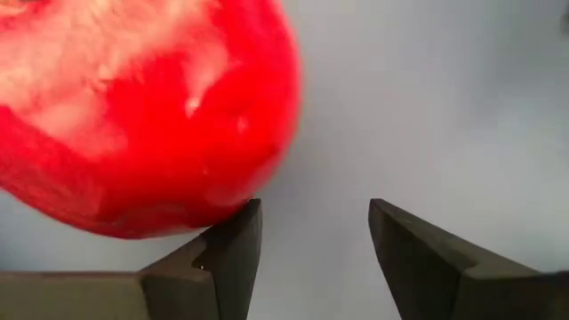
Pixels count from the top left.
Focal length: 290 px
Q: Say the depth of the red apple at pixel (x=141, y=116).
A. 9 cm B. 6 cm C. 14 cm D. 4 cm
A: B
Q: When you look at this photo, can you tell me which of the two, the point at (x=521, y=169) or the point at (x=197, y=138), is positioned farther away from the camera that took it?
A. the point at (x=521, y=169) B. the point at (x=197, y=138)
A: A
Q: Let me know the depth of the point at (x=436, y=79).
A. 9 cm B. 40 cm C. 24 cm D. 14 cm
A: D
